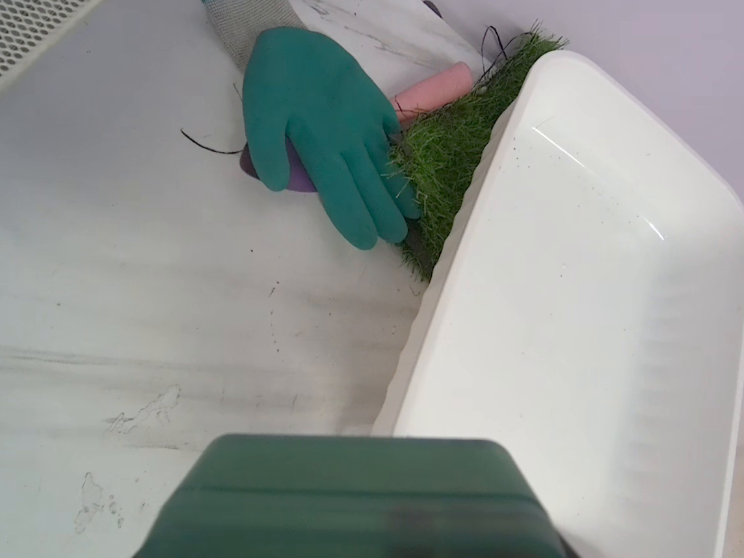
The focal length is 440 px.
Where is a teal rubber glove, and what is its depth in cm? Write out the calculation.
Location: (314, 102)
Endpoints: (297, 28), (349, 241)
Apparent size = √((349 - 297)² + (241 - 28)²) = 219 px
Real size ≈ 16.2 cm
Distance = focal length · real size / apparent size = 440 · 16.2 / 219 = 32.5 cm
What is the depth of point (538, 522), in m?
0.07
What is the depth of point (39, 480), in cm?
24.1
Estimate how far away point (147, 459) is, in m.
0.26
